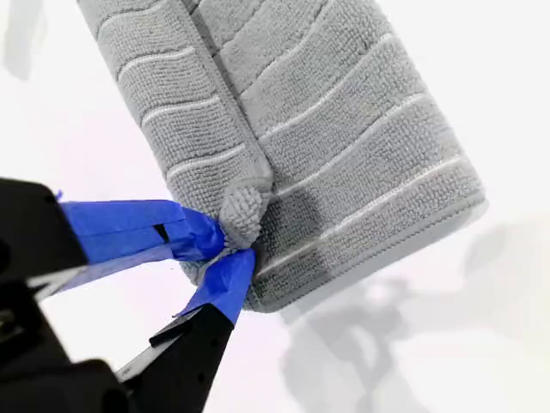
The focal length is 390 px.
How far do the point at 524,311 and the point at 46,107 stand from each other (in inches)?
12.89

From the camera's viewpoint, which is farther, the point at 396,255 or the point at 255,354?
the point at 255,354

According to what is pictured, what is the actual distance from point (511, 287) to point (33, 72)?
1.113 feet

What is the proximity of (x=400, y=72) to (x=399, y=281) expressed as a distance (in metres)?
0.088

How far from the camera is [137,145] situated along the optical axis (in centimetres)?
24.7

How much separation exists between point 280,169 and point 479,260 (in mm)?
87

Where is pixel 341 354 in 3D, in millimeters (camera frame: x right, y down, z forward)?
(32, 74, 194)

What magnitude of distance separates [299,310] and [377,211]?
8.2cm

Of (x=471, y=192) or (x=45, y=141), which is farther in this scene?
(x=45, y=141)

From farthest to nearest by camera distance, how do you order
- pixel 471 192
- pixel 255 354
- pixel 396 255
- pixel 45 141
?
pixel 45 141, pixel 255 354, pixel 396 255, pixel 471 192

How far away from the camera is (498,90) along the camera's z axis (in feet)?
0.455

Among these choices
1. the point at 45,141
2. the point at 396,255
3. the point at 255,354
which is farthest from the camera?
the point at 45,141

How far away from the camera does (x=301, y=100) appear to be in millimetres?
158

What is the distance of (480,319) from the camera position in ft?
0.520

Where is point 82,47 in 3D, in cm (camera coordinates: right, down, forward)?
(-13.0, -10.5, 25.9)

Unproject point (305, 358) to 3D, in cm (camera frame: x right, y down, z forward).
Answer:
(1.4, 8.0, 20.5)

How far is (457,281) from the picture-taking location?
0.160 m

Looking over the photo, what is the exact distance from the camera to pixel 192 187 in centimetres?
14.7

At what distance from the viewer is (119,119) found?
25.2 cm

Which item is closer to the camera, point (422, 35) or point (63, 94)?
point (422, 35)

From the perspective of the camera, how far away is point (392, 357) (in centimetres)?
18.1

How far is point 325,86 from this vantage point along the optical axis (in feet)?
0.502

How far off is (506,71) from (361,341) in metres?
0.130
